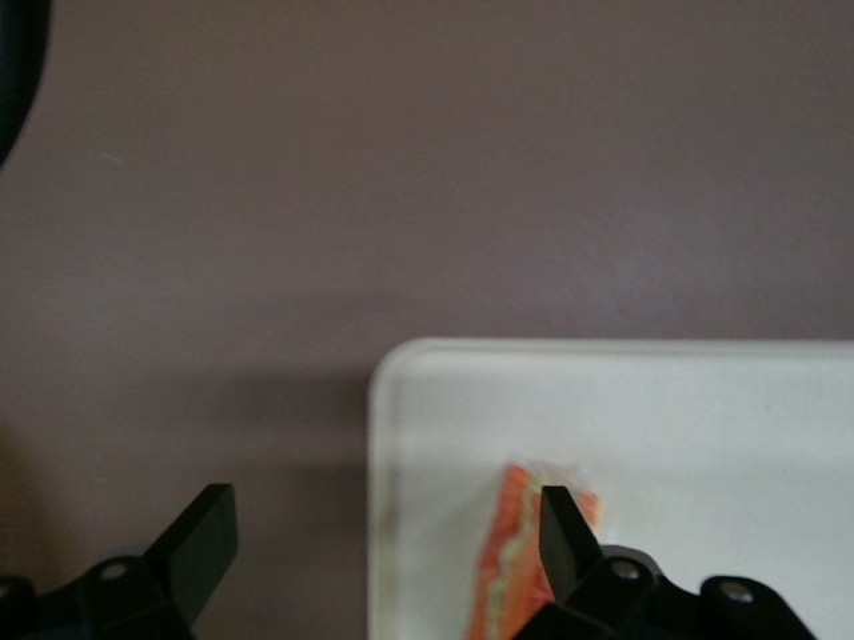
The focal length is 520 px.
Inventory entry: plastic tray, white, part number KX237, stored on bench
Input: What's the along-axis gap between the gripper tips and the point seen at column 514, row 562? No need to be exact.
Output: roughly 7 centimeters
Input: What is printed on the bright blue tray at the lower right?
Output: The tray at the lower right is white rather than blue, and no print can be seen on it.
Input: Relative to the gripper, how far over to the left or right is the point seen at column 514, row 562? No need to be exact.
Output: right 5 centimeters
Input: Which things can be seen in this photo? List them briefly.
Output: White tray, orange item, black gripper fingers, brownish-grey surface, dark curved object
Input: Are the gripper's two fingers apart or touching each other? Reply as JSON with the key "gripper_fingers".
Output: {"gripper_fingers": "apart"}
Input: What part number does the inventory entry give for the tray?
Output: The inventory entry gives the tray's part number as KX237.
